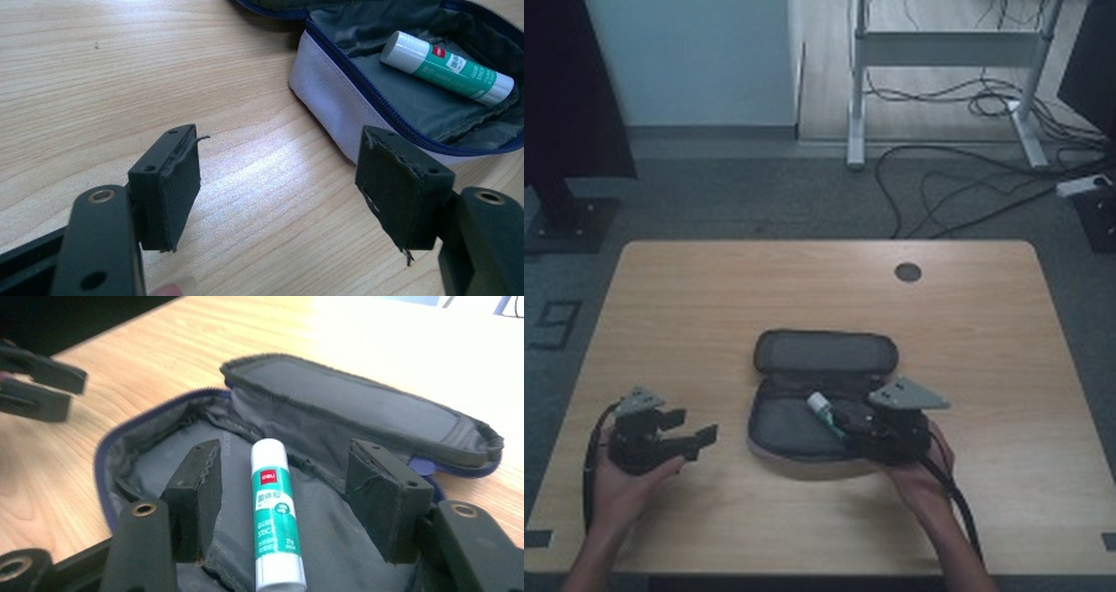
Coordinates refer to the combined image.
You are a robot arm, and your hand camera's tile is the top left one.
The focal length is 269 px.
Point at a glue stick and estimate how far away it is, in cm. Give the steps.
Pixel: (448, 68)
Opposite edges: (440, 85), (453, 55)
Size in pixels = √((453 - 440)² + (85 - 55)²) = 33 px
Physical size ≈ 2.4 cm
Distance from the camera = focal length × physical size / size in pixels = 269 × 2.4 / 33 = 19.6 cm
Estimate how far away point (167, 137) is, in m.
0.093
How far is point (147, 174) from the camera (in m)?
0.071
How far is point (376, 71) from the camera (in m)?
0.211
